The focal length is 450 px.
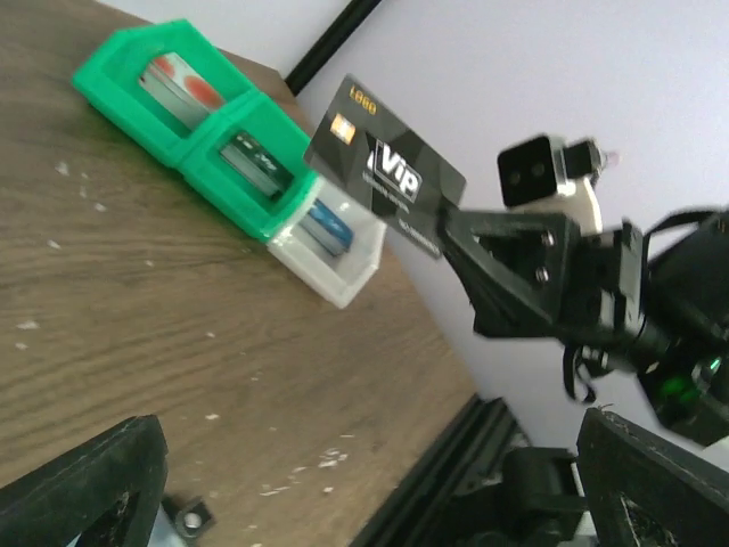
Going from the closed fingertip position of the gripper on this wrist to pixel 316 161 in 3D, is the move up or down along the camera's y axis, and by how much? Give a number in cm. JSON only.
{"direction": "up", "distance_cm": 8.2}

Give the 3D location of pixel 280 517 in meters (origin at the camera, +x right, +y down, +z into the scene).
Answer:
(-0.073, 0.198, 0.364)

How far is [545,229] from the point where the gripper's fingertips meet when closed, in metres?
0.182

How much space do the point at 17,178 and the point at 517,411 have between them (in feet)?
2.503

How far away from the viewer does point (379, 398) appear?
1.786 ft

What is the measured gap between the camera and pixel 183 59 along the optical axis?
1.838 ft

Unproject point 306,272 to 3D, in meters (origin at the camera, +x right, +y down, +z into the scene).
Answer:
(-0.073, -0.005, 0.524)

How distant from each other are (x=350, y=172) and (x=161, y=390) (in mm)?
258

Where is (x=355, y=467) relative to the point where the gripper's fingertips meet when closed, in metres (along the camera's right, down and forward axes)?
(-0.014, 0.159, 0.359)

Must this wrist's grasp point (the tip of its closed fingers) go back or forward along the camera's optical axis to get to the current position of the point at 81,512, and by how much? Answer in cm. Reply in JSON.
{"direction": "back", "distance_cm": 2.6}

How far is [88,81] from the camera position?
42.5 cm

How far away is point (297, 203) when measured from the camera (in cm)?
50.9

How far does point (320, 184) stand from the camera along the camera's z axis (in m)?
0.561

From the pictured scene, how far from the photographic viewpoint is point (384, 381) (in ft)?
1.868

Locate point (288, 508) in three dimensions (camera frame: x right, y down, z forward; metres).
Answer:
(-0.068, 0.195, 0.374)

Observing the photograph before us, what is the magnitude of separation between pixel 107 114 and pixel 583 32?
2.152 feet

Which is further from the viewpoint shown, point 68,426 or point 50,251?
point 50,251

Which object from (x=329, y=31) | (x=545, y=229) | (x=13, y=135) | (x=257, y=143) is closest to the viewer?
(x=545, y=229)

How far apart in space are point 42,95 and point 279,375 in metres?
0.353

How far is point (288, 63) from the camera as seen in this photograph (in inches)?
34.32

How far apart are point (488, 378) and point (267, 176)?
51.5cm

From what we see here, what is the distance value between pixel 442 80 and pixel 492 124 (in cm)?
12.2

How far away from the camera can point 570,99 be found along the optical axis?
68.2 cm

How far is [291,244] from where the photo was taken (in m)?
0.511

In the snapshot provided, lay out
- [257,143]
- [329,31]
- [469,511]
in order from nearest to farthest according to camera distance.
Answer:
[469,511], [257,143], [329,31]

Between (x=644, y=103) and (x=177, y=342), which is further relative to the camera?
(x=644, y=103)

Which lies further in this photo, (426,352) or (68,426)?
(426,352)
